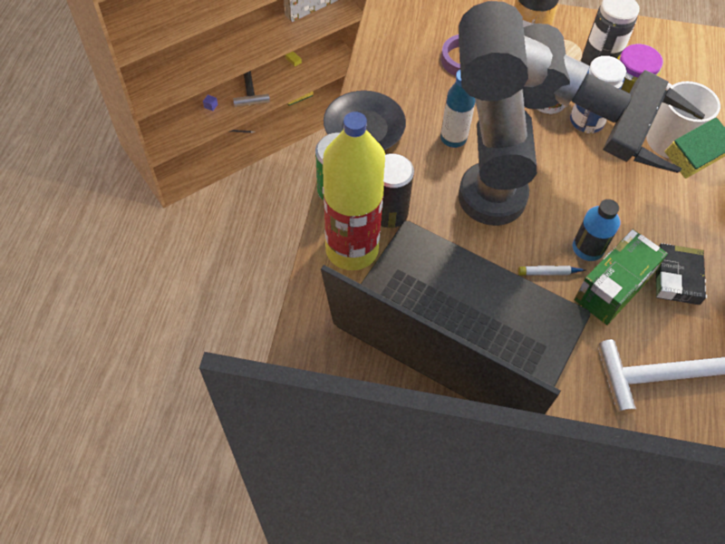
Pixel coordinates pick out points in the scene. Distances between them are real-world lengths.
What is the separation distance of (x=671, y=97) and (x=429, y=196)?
0.416m

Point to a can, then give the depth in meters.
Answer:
(396, 190), 1.208 meters

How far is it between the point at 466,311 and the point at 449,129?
1.138 feet

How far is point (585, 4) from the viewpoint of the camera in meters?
2.995

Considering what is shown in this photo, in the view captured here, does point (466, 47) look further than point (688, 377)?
No

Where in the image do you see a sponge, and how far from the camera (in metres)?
[698,148], 1.175 metres

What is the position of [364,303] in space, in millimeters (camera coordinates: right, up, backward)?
(3, -42, -1028)

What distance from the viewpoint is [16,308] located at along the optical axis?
2263 millimetres

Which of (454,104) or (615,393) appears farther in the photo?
(454,104)

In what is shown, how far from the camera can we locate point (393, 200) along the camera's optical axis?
4.036 ft

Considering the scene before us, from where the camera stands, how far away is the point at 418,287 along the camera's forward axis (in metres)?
1.230

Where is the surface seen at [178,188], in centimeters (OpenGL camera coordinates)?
(-59.4, 27.0, -248.8)

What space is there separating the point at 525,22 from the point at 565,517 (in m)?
0.856

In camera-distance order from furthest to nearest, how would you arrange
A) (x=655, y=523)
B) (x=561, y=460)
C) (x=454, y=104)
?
1. (x=454, y=104)
2. (x=655, y=523)
3. (x=561, y=460)

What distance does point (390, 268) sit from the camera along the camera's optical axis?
1248 mm

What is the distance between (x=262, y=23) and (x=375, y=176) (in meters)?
1.424

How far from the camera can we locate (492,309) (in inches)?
47.80

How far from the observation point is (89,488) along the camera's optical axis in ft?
6.571

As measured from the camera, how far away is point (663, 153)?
1391 mm
